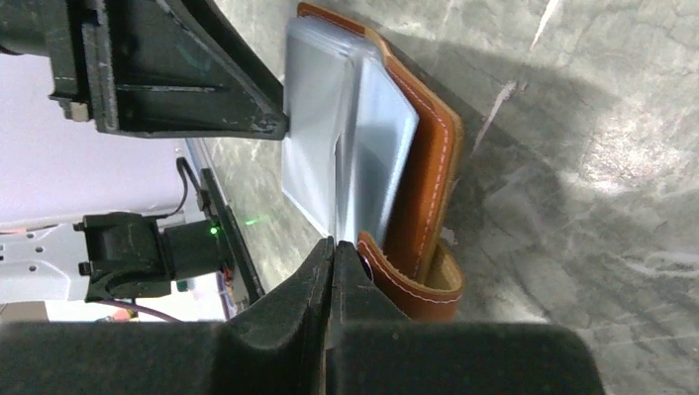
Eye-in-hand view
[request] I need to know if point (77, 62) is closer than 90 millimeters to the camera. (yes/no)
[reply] No.
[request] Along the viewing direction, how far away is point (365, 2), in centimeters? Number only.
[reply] 18.4
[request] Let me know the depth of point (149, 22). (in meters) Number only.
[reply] 0.187
